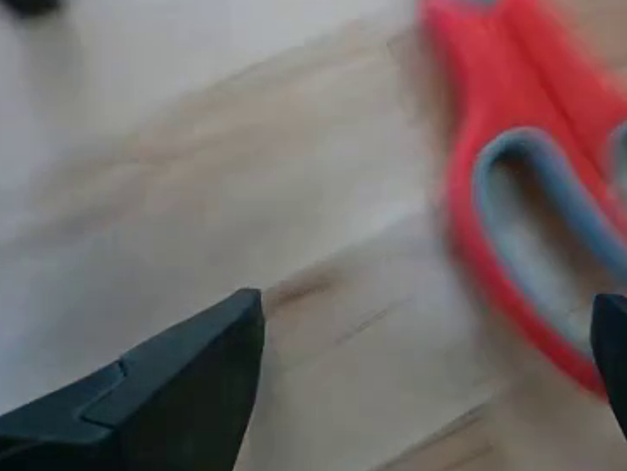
How far back from the lens is the spot at pixel x=407, y=57?
=> 0.126 metres.
How far back from the lens is the red-handled scissors at pixel x=576, y=183?
=> 0.111 metres.
How far back from the lens is the spot at pixel x=440, y=18?
=> 0.118 metres.
